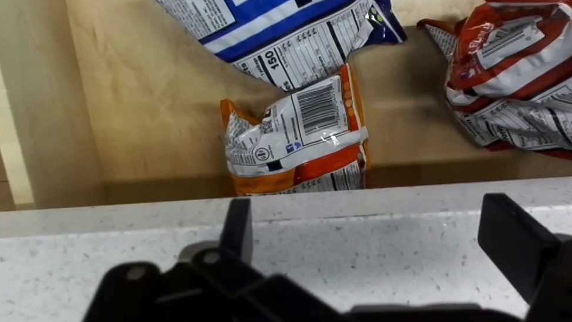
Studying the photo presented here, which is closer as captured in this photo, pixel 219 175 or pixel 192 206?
pixel 192 206

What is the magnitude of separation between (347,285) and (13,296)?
16.4 centimetres

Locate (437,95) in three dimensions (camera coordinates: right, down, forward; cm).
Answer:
(11.5, -5.0, 32.6)

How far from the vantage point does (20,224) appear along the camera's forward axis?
21.5 cm

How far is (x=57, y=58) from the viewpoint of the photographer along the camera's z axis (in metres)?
0.302

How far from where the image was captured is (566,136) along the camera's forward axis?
9.22 inches

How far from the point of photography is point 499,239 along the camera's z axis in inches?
5.68

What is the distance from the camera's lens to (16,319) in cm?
21.3

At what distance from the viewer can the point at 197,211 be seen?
212 millimetres

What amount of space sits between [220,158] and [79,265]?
0.158m

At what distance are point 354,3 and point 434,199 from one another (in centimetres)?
12.6

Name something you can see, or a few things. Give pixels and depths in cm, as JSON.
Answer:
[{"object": "orange snack bag", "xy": [296, 141], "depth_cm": 28.7}, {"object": "blue-and-white snack bag", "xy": [288, 17], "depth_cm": 25.9}, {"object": "red snack bag", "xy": [538, 81], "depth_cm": 22.0}]

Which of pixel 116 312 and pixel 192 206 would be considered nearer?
pixel 116 312

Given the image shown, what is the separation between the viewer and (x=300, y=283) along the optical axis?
0.203m

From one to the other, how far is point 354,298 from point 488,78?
0.139 metres

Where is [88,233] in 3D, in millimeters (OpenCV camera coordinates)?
(-92, 34, 200)

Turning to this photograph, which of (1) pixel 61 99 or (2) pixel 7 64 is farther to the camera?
(1) pixel 61 99

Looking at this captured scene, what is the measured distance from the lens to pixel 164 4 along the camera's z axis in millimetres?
259
